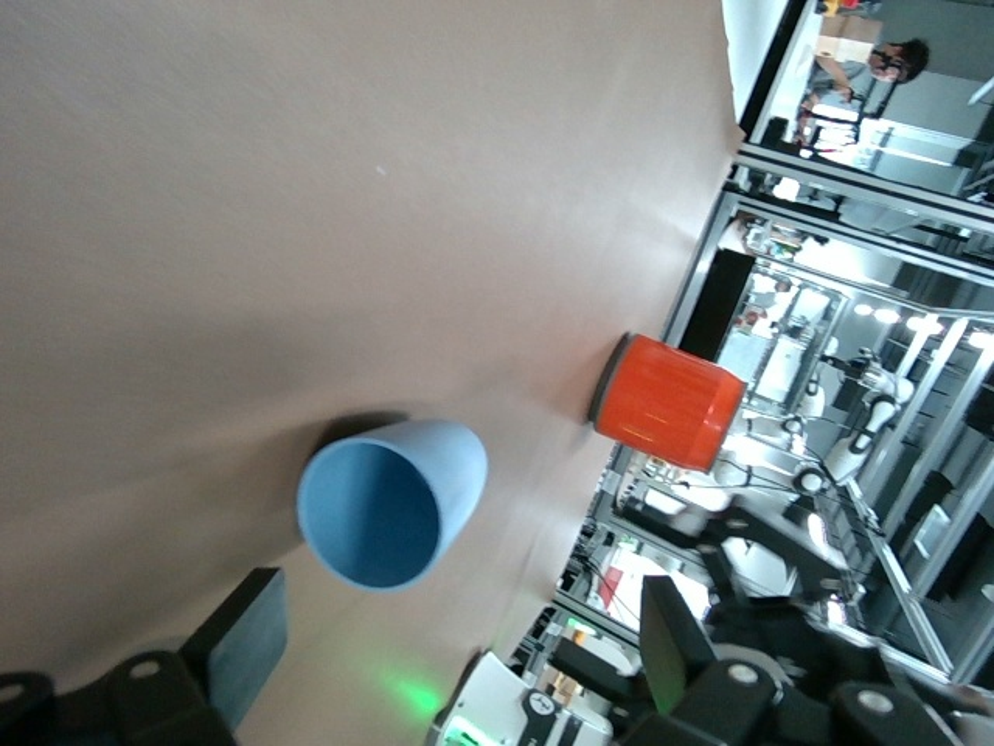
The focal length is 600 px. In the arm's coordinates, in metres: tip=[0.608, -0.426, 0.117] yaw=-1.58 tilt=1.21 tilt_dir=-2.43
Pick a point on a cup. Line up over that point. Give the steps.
Cup: at (390, 501)
Going straight down, the gripper lands at: (151, 428)
Offset right in the picture ≈ 0.075 m
Offset up in the picture ≈ -0.154 m
Picture right, in the arm's axes = (cos(yaw), sin(yaw)) = (cos(-1.58), sin(-1.58)) = (-0.009, -1.000)
Picture up, in the arm's axes = (-sin(yaw), cos(yaw)) = (1.000, -0.009)
Move = offset right × picture right + offset up × picture up = 0.075 × (-0.009, -1.000) + (-0.154) × (1.000, -0.009) = (-0.155, -0.074) m
Target = tip + move = (0.608, -0.426) + (-0.155, -0.074) = (0.453, -0.500) m
Length of the move = √((-0.155)² + (-0.074)²) = 0.172 m
Already lined up (within 0.02 m)? 0.172 ≥ 0.02, so no
